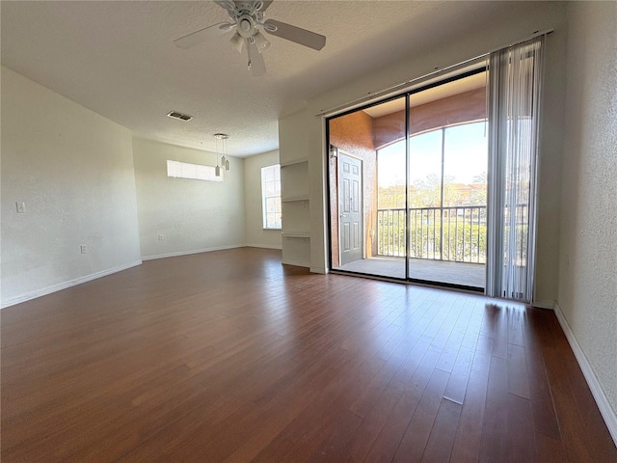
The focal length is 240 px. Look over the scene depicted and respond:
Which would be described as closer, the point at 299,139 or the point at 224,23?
the point at 224,23

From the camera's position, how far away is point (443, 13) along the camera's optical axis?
2.23 m

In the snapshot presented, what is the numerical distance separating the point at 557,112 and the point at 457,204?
8.95ft

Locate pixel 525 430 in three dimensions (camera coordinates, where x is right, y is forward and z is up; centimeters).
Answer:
(96, 107, -88)

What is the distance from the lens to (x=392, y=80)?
10.0 feet

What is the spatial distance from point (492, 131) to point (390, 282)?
2082 millimetres

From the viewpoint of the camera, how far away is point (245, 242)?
26.2 feet

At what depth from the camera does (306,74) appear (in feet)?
10.6

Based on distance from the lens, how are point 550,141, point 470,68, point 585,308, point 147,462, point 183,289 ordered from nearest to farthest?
1. point 147,462
2. point 585,308
3. point 550,141
4. point 470,68
5. point 183,289

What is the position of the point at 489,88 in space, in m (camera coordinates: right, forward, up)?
(1.81, 2.44, 1.44)

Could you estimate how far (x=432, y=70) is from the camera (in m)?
2.74

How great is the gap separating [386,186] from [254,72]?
12.4ft

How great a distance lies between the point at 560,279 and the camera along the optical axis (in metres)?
2.15

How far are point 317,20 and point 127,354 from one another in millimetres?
3232

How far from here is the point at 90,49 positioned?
2.58 meters

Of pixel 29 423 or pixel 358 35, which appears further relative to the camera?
pixel 358 35

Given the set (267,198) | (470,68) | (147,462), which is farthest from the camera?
(267,198)

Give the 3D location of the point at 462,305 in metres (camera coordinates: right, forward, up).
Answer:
(1.56, 2.46, -0.75)

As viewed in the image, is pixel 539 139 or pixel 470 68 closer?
pixel 539 139

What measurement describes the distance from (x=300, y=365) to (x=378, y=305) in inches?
49.4

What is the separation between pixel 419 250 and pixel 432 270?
1.12 meters

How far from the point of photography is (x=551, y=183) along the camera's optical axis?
221 centimetres

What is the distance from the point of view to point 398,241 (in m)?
5.33
